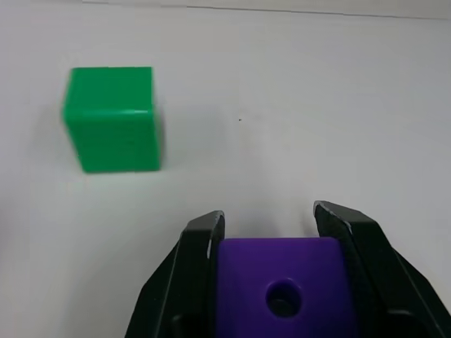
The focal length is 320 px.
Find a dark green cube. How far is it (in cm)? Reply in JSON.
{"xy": [112, 119], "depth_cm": 10.9}
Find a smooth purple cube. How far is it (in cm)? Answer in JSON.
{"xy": [286, 306], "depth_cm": 7.6}
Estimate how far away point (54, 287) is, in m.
0.095
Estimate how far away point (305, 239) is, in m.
0.081
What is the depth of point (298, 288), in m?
0.072
